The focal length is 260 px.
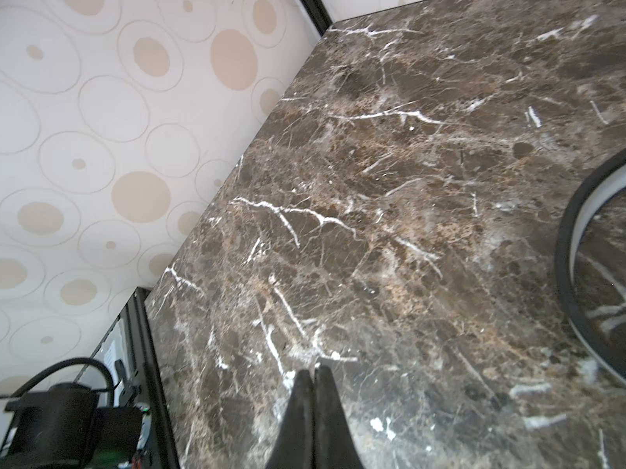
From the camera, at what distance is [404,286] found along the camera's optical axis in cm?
25.1

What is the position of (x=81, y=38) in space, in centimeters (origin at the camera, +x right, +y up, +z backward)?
(-37.3, 29.7, -42.3)

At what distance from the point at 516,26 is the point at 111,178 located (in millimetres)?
670

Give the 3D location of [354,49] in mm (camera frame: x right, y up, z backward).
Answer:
(76, 320, -481)

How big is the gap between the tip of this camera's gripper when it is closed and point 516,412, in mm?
167

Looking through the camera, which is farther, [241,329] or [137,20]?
[137,20]

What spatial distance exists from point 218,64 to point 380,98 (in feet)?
1.214

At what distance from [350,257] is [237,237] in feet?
0.767

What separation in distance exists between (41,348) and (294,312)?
1.968 ft

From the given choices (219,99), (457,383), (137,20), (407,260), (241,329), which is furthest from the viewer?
(219,99)

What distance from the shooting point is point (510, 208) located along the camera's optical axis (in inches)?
8.84

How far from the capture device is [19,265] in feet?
1.578

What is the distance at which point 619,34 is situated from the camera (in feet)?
0.751

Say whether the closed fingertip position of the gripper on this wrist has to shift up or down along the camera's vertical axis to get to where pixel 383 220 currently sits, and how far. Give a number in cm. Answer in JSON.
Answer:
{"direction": "up", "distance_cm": 6.4}

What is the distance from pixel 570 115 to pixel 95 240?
0.738 m

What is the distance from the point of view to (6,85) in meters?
0.397

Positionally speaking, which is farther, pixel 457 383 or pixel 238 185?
pixel 238 185

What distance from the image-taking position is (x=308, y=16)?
611mm

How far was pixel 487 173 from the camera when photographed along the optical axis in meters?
0.248

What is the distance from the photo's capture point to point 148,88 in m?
0.495

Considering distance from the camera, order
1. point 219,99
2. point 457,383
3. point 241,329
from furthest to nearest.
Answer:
1. point 219,99
2. point 241,329
3. point 457,383

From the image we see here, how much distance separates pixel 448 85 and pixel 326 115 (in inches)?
7.58

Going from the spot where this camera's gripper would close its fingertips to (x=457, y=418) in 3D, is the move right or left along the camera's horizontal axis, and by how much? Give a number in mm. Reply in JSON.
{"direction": "right", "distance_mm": 104}

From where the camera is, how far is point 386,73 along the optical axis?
39.8 cm

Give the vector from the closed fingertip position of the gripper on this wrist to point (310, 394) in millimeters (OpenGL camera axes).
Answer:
(0, 5, 17)

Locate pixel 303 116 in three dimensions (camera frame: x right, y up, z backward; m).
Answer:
(-0.017, 0.207, -0.490)
